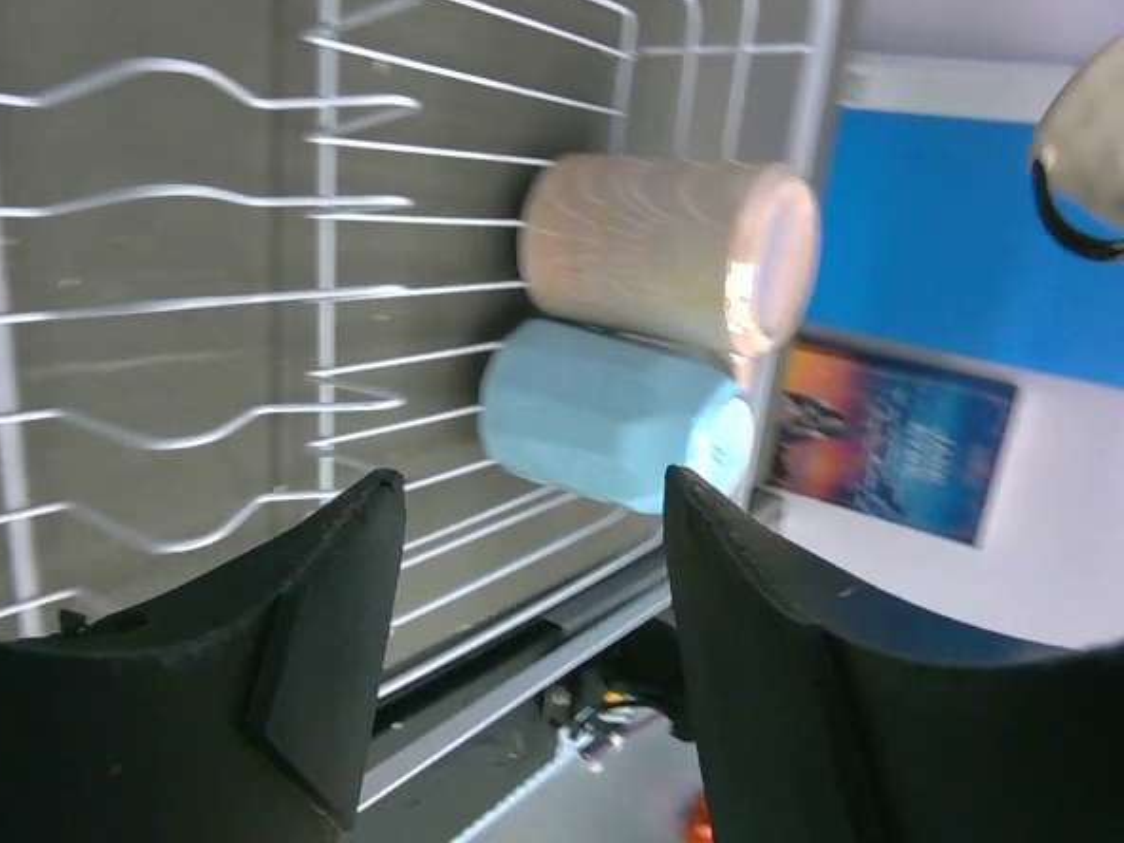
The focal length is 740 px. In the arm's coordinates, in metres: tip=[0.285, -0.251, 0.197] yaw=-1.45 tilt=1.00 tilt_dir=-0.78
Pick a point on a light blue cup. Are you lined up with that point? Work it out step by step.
Light blue cup: at (589, 411)
Going straight down, the gripper lands at: (148, 344)
Error right in the picture ≈ 0.146 m
Error up in the picture ≈ -0.047 m
Picture right, in the arm's axes = (cos(yaw), sin(yaw)) = (cos(-1.45), sin(-1.45)) = (0.121, -0.993)
Picture up, in the arm's axes = (-sin(yaw), cos(yaw)) = (0.993, 0.121)
Move = error right × picture right + error up × picture up = 0.146 × (0.121, -0.993) + (-0.047) × (0.993, 0.121) = (-0.029, -0.151) m
New position = tip + move = (0.285, -0.251) + (-0.029, -0.151) = (0.256, -0.402) m
Distance to move = √((-0.029)² + (-0.151)²) = 0.154 m
Lined up (within 0.02 m)? 0.154 ≥ 0.02, so no
